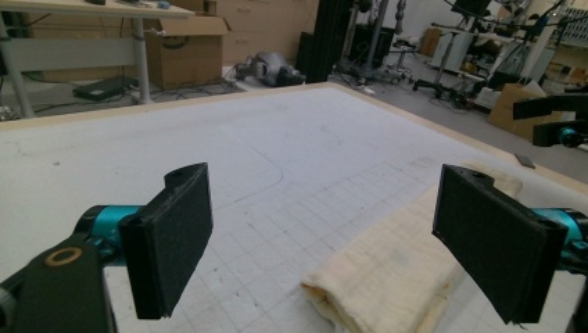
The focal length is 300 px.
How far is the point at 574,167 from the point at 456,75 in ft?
6.17

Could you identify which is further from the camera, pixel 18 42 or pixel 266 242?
pixel 18 42

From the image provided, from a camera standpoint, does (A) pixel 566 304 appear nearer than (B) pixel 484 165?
Yes

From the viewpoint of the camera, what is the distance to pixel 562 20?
2990 millimetres

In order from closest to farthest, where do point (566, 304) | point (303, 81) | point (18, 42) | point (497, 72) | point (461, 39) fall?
point (566, 304)
point (18, 42)
point (303, 81)
point (497, 72)
point (461, 39)

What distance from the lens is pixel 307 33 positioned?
10.477 feet

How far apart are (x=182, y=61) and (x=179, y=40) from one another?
6.11 inches

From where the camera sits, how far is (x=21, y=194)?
247mm

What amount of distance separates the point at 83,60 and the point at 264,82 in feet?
4.53

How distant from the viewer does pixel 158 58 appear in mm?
2208

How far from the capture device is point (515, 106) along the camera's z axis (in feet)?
1.22

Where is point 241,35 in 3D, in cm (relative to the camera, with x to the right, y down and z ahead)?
(-50.5, -126.6, 289.6)

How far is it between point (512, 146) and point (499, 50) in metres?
1.59

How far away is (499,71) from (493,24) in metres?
0.57

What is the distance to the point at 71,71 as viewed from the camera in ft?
6.88

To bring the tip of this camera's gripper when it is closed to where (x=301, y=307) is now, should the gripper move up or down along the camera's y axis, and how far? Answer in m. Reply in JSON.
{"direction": "down", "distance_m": 0.086}

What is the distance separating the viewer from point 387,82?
361.7 cm

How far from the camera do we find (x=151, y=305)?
6.7cm

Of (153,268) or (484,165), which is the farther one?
(484,165)

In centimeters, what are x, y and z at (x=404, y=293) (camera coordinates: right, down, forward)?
(7.4, 8.5, 20.1)

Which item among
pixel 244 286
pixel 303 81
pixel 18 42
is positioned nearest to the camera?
pixel 244 286

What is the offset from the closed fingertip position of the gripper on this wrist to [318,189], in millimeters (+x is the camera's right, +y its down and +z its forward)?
(16, 17, 206)

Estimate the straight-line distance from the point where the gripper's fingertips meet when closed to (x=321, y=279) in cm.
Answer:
10.1

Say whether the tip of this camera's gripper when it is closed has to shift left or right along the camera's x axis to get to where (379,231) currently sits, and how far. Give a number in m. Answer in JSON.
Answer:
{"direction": "right", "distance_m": 0.060}

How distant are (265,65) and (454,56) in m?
2.39

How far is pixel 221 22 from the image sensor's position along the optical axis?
2.37 meters

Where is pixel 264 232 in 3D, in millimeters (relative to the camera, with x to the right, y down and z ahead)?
(-25, 55, 253)
